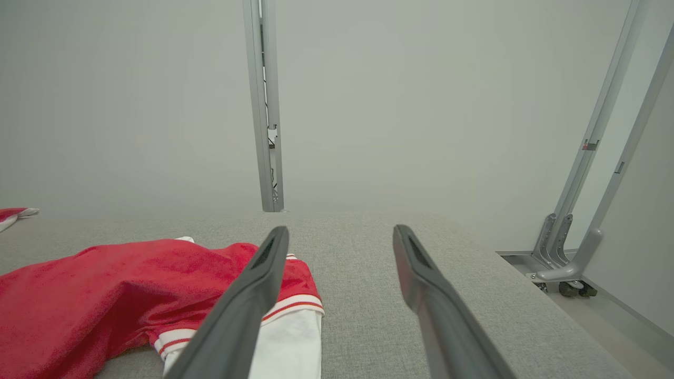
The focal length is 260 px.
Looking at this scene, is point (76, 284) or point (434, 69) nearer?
point (76, 284)

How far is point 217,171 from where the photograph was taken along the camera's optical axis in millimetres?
758

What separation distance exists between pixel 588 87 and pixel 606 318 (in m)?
0.751

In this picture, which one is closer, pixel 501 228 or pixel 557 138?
pixel 557 138

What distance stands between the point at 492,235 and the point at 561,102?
47.3cm

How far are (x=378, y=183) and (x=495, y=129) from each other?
0.394 m

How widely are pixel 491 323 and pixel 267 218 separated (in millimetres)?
381

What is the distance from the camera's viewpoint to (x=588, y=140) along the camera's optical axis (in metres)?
0.805

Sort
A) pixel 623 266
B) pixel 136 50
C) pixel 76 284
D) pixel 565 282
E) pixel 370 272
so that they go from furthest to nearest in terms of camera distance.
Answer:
1. pixel 565 282
2. pixel 623 266
3. pixel 136 50
4. pixel 370 272
5. pixel 76 284

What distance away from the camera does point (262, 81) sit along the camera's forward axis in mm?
691

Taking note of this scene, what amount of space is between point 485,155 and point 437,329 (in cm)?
89.9

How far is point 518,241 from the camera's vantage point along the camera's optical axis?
964 millimetres

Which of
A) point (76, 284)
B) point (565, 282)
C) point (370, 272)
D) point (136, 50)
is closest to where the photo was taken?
point (76, 284)

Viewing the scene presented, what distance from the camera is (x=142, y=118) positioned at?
2.244 feet

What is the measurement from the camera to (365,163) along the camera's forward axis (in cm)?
80.0

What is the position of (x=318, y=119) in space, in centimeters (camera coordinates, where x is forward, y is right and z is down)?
(74.0, -5.1, -25.7)

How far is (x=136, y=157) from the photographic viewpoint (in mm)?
717

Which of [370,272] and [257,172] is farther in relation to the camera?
[257,172]

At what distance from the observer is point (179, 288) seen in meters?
0.216

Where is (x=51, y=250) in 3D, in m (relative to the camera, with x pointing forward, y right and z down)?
(0.352, -0.408, 0.059)

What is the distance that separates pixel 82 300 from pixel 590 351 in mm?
480

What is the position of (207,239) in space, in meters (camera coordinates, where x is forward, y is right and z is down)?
(0.397, -0.198, 0.047)

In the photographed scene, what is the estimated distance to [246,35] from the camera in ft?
2.108
